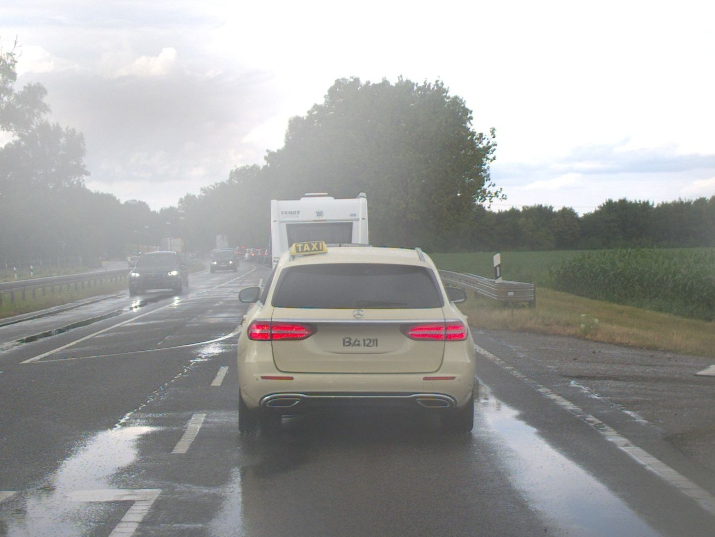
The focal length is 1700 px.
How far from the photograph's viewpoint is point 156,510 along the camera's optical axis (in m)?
9.53

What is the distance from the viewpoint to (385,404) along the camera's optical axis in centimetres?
1220

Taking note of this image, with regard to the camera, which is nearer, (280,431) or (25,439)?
(280,431)

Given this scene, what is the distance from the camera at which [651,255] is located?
194ft

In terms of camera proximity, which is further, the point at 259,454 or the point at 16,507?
the point at 259,454

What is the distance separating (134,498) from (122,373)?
32.9 ft

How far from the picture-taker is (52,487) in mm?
10712

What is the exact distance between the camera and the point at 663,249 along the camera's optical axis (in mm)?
58841

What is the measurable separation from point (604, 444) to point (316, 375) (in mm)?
2244

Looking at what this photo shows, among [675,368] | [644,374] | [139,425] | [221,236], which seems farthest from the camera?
[675,368]

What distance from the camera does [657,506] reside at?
392 inches

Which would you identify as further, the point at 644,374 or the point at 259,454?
the point at 644,374

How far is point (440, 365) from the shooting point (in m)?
12.3

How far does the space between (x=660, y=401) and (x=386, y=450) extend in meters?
4.66

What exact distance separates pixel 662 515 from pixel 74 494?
137 inches

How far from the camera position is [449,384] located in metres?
12.2

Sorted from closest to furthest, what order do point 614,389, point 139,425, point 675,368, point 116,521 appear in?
point 116,521 → point 139,425 → point 614,389 → point 675,368

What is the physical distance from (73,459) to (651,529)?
457cm

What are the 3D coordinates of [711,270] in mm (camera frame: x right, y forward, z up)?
(9504, 45771, -51)

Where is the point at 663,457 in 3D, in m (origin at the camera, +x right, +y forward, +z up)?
(2.18, 12.14, -1.34)

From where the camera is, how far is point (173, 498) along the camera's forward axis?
1023 cm

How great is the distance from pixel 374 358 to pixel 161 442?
1.85 m

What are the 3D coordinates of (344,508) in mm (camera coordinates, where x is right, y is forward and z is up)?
(-77, 9841, -1379)
